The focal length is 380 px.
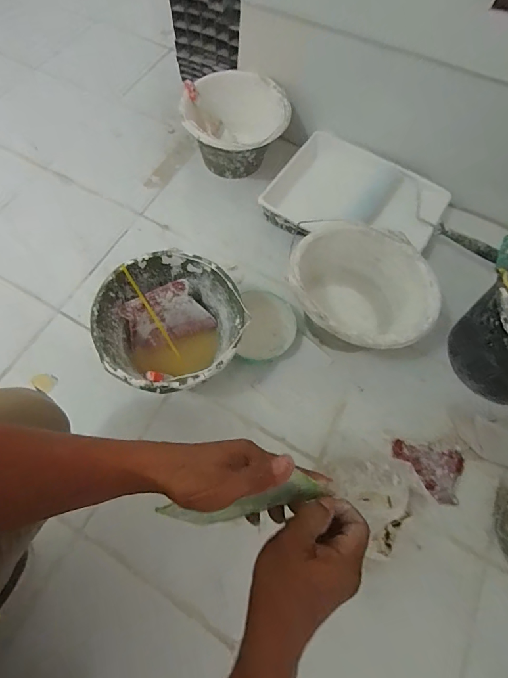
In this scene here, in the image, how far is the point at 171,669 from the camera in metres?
0.605

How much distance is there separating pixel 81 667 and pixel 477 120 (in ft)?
4.194

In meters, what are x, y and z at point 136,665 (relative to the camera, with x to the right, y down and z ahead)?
(-0.181, 0.490, 0.605)

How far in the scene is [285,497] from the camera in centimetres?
40.2

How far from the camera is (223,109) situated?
918 mm

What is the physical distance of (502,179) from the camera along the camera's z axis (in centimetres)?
94.6

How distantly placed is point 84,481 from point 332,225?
61.2 cm

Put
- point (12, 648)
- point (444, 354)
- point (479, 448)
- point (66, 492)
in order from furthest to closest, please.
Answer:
point (444, 354)
point (479, 448)
point (12, 648)
point (66, 492)

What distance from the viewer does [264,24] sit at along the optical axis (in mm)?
814

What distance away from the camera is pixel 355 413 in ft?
2.591

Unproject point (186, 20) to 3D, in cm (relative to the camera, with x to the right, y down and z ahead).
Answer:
(-17.5, -83.7, 92.3)

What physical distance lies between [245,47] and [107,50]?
593 mm

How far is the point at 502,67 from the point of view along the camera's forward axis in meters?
0.768

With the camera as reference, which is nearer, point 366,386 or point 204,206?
point 366,386

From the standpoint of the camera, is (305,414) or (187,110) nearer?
(305,414)

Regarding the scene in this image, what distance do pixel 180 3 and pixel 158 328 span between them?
33.17 inches

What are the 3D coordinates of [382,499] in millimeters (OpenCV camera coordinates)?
(187, 235, 609)

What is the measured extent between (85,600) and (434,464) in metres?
0.644

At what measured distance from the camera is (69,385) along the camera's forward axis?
0.758 meters

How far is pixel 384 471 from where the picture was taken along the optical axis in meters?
0.631

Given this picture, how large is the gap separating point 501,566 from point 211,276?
27.18 inches

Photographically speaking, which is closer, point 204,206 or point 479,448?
point 479,448

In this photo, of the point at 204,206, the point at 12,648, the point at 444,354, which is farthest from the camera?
the point at 204,206
